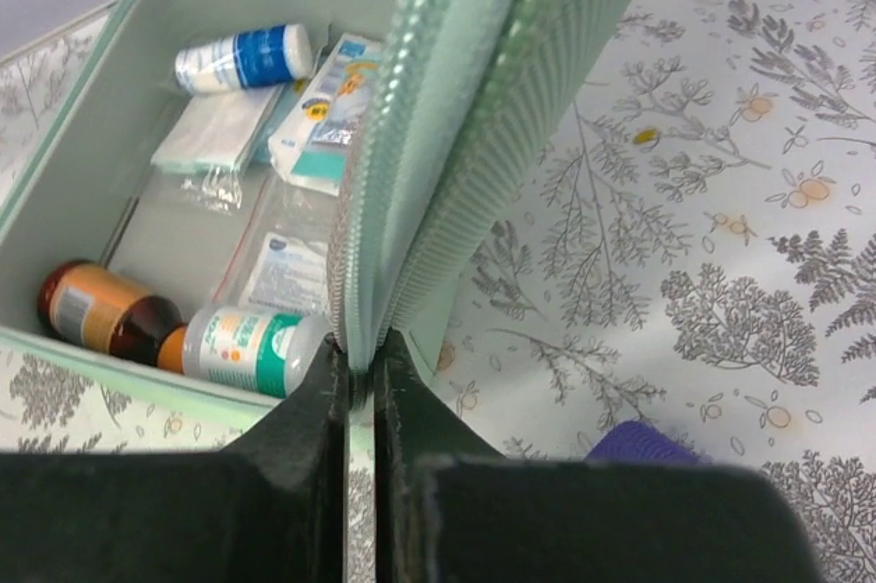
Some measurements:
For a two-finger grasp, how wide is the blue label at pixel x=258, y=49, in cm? 3
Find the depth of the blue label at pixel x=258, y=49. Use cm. 36
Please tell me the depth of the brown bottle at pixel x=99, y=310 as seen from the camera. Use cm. 31
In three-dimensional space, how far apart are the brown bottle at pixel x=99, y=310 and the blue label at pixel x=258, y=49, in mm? 174
